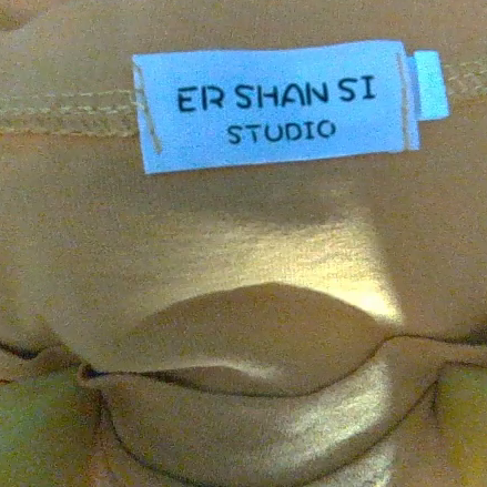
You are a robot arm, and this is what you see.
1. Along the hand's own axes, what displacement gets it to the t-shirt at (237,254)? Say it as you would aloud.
Left one centimetre; up three centimetres; forward zero centimetres.
